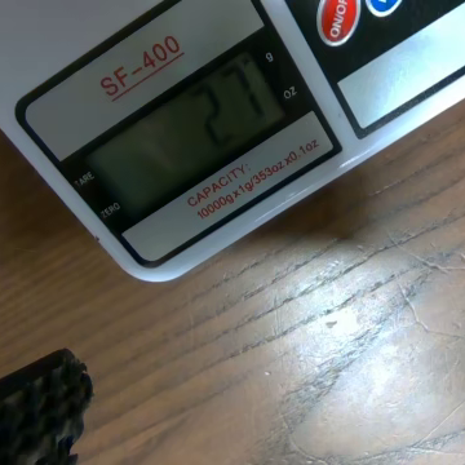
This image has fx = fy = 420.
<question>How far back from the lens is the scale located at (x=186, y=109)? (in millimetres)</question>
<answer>111mm</answer>
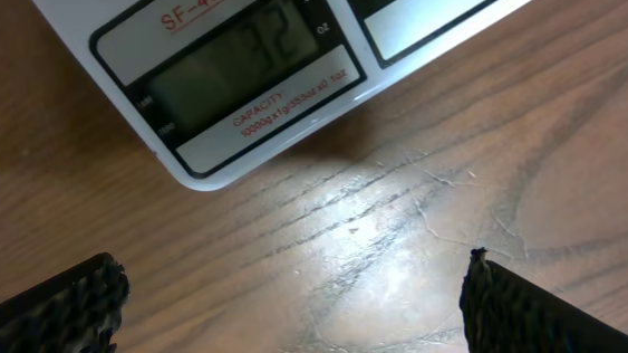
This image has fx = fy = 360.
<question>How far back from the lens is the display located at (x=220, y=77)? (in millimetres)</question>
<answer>115mm</answer>
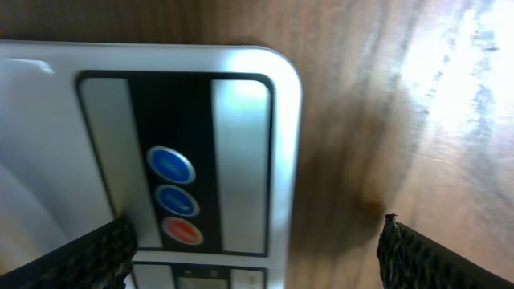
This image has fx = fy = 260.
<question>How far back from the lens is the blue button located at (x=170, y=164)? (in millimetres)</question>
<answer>81mm</answer>
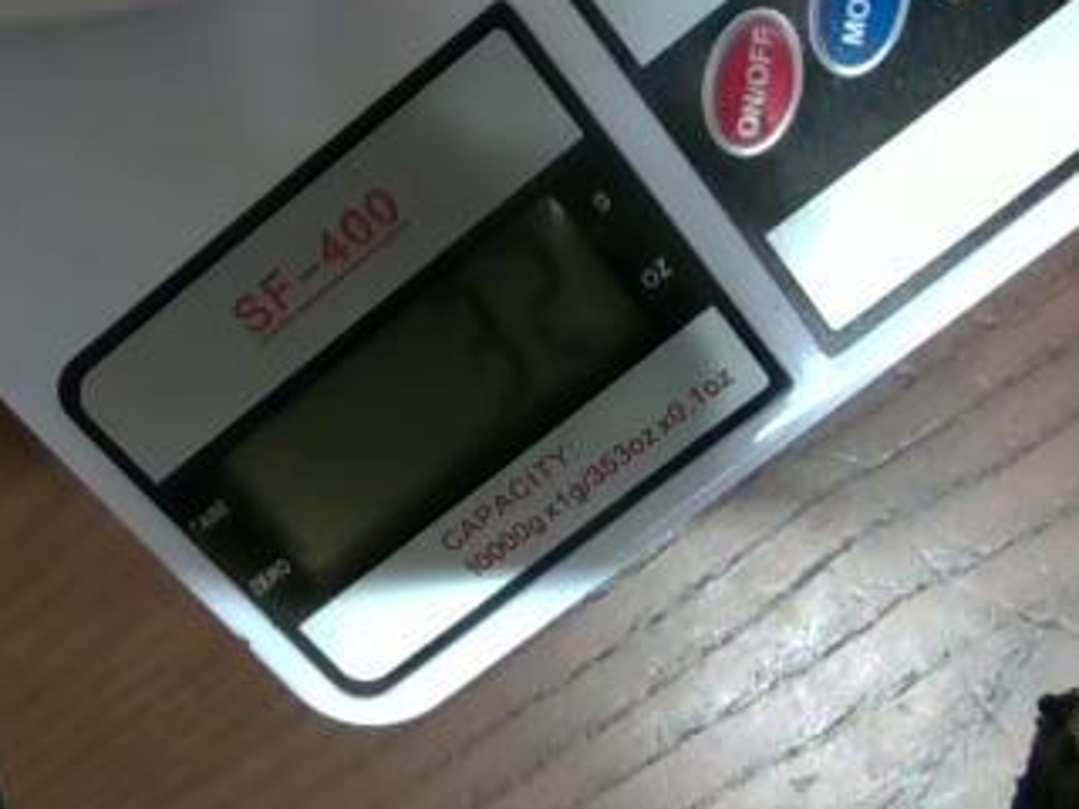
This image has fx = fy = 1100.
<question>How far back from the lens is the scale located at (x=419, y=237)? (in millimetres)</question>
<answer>124mm</answer>
